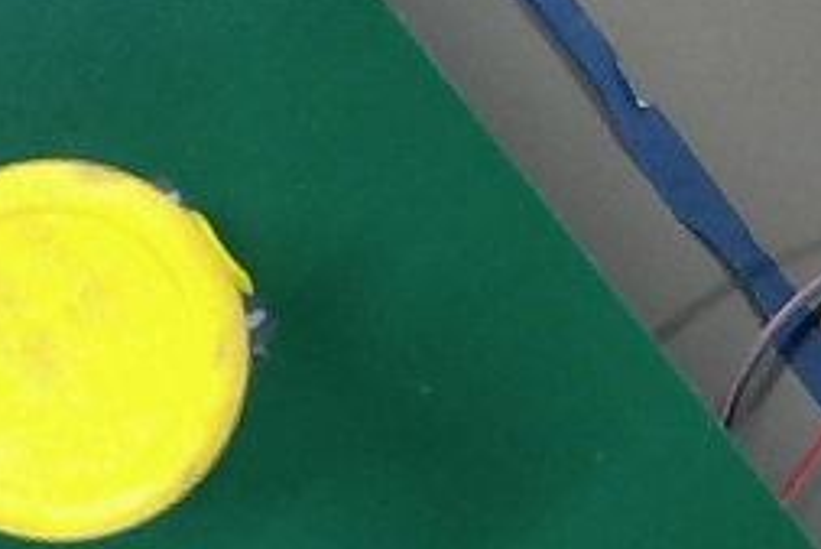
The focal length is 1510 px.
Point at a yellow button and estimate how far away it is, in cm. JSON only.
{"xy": [60, 336], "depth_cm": 17.3}
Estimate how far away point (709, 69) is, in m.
0.29
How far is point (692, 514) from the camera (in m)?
0.23
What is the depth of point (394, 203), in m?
0.22
